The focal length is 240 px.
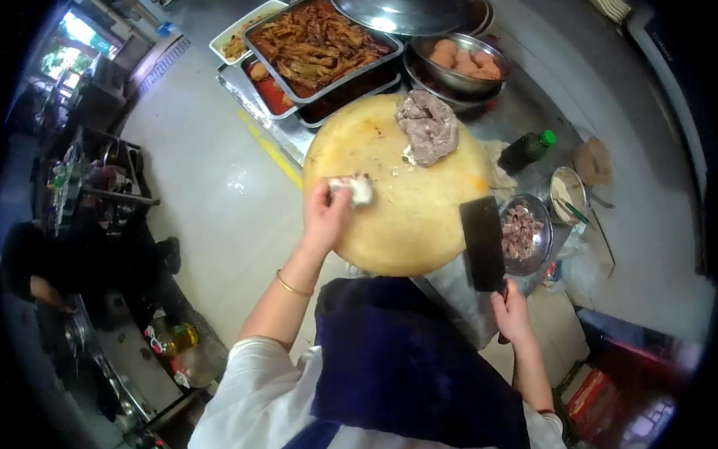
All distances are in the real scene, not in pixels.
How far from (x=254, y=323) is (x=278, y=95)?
0.51 m

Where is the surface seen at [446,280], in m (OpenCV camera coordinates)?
(0.207, 0.132, 0.531)

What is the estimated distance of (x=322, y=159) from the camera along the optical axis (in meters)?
0.50

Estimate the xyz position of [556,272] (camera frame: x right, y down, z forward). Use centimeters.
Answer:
(88.4, 21.1, 78.6)

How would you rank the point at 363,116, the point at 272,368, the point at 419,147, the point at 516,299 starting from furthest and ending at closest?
the point at 363,116 > the point at 419,147 > the point at 516,299 > the point at 272,368

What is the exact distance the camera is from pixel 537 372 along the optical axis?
0.853 ft

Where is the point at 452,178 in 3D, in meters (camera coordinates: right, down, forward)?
(0.205, -0.102, 0.495)

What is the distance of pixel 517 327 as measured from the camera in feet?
1.07

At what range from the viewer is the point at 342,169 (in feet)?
1.64

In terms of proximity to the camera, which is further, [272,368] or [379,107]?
[379,107]

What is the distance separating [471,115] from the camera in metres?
0.53

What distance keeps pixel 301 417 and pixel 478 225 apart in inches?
17.02

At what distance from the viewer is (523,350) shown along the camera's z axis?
0.30 m

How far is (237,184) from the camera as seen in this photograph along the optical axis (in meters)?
1.33

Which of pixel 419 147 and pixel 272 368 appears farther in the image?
pixel 419 147

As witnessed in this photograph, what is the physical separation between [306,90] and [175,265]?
152.9cm

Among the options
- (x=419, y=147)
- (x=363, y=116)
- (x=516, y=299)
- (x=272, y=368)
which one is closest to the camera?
(x=272, y=368)

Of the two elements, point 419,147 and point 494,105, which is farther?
point 494,105

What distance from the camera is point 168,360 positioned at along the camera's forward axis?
1.01 metres

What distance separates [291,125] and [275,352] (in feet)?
1.71

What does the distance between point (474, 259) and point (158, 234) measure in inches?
74.89

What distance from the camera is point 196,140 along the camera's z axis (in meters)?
1.18

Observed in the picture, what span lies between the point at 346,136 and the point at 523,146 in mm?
406
